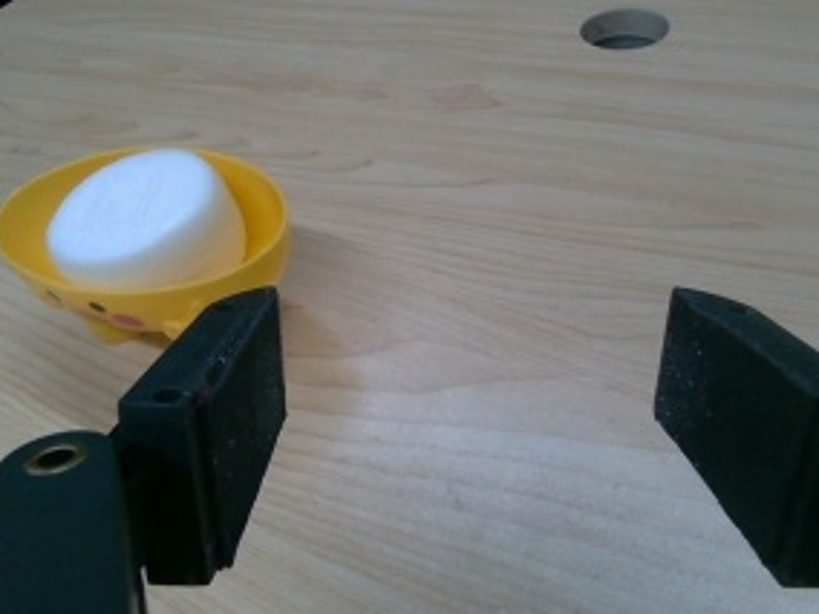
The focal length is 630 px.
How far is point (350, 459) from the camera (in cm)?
21.0
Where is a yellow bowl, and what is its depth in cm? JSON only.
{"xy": [122, 312], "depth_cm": 20.7}
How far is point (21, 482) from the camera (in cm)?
6.1
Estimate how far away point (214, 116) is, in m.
0.372
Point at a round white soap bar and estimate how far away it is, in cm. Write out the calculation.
Pixel: (148, 232)
Endpoints: (46, 240), (236, 202)
Size in the image = sqrt((236 - 46)^2 + (240 - 202)^2) = 194 px
True size: about 6.4 cm
Depth = focal length * true size / size in the image = 630 * 6.4 / 194 = 20.8 cm
